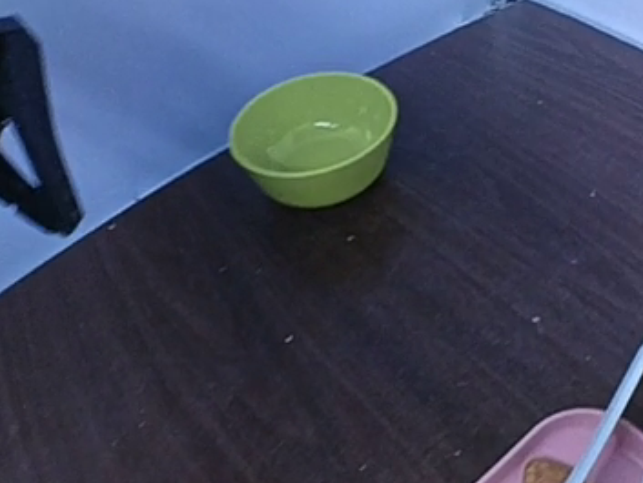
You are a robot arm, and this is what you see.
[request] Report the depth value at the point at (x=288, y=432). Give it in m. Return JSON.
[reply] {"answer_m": 0.313}
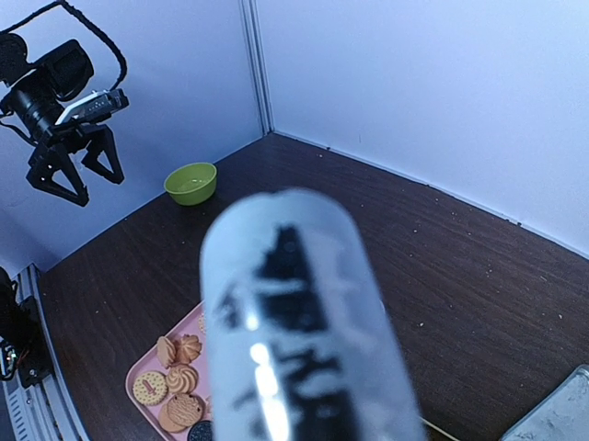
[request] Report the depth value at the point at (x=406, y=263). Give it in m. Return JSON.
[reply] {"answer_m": 0.450}
